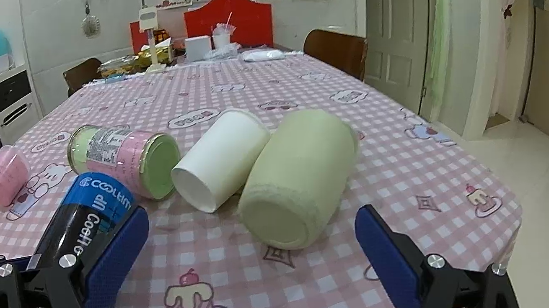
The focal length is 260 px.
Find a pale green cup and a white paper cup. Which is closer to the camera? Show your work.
Pale green cup: pixel (299, 176), depth ≈ 16.9 cm
White paper cup: pixel (223, 159), depth ≈ 22.5 cm
Compare the depths: 16.9 < 22.5
Closer: pale green cup
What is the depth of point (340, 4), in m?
1.364
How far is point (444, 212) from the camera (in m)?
0.193
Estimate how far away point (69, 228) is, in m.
0.131
